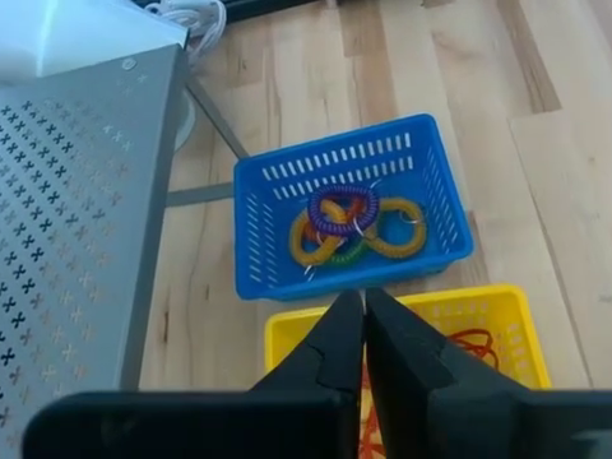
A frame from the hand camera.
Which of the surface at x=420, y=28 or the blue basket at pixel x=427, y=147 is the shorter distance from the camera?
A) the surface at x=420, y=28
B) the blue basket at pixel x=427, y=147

B)

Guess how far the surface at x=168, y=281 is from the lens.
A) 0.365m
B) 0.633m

A)

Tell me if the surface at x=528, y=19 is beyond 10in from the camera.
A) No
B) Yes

B)

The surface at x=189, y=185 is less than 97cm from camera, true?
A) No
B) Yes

B)

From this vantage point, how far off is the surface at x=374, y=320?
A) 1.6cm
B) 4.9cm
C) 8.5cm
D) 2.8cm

C)

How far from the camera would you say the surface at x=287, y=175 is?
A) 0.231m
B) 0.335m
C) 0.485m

B)

